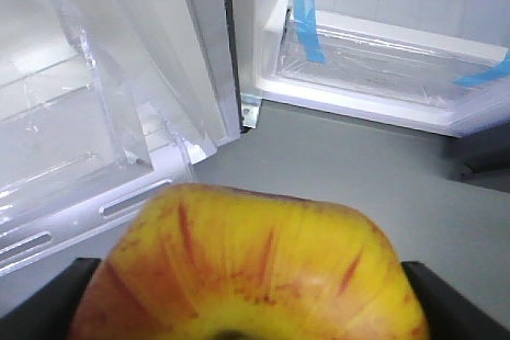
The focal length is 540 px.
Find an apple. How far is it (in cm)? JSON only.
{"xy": [247, 318], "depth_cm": 9.2}
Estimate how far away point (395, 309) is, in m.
0.095
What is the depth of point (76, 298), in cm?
9.9
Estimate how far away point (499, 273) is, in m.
0.951
